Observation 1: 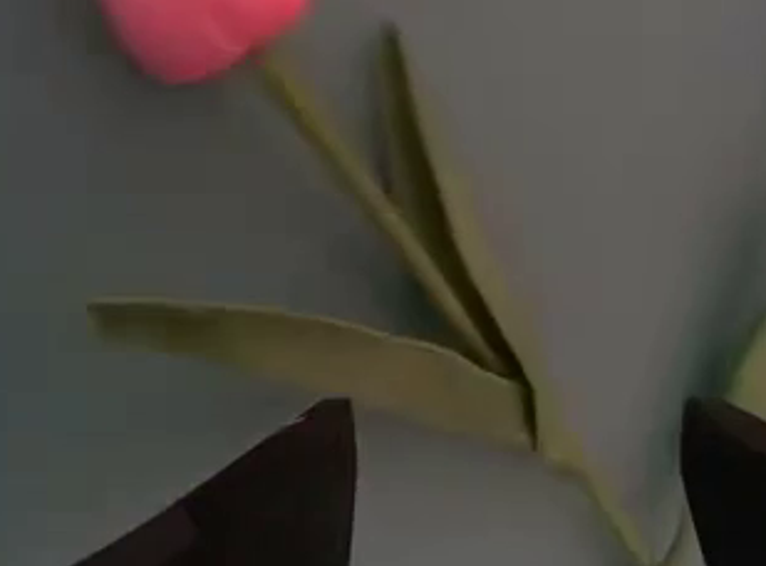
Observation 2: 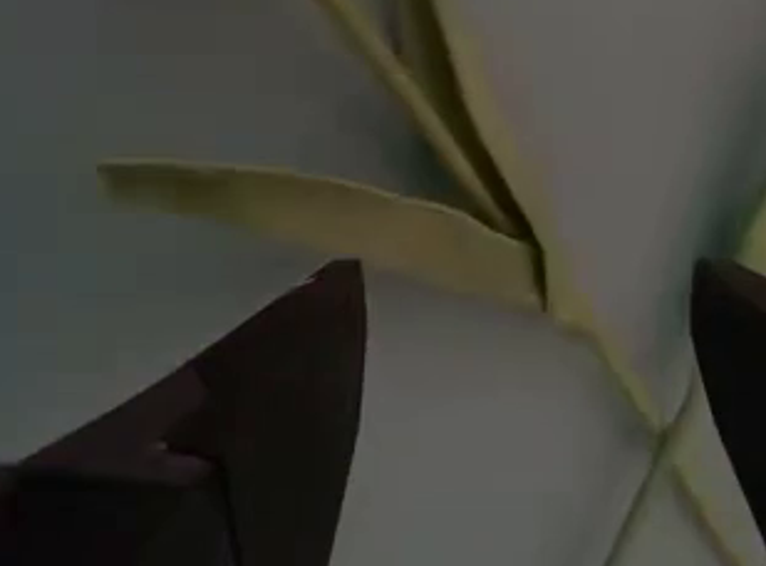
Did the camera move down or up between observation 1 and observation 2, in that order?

down

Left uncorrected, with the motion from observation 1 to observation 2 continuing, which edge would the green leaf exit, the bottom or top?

top

